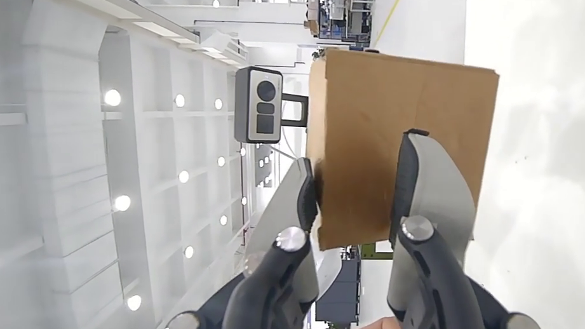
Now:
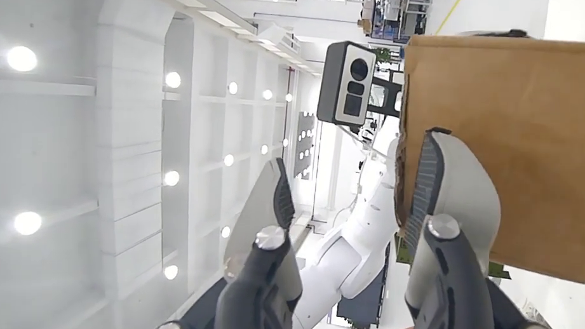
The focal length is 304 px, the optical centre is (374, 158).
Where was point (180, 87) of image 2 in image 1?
[121, 104]
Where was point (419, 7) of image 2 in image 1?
[363, 6]
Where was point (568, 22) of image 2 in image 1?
[484, 19]
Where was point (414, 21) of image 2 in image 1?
[360, 19]
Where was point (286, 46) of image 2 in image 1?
[233, 53]
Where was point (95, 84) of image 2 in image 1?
[25, 110]
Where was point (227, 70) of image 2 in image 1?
[171, 83]
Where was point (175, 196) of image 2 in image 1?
[128, 222]
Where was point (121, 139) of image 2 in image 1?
[61, 167]
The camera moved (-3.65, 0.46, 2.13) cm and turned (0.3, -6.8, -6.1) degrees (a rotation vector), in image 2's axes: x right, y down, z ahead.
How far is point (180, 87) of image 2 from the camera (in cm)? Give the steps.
Match in image 1: (121, 104)
Lens distortion: too large to triangulate
Depth ≈ 416.3 cm
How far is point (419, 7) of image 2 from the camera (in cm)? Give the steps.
Match in image 1: (363, 6)
Lens distortion: small
Corrected for the turn = (363, 6) rotated by (-0.3, 6.8, 6.1) degrees = (415, 9)
Shift in x = 415 - 419 = -4 px, too small to triangulate
Depth ≈ 401.9 cm
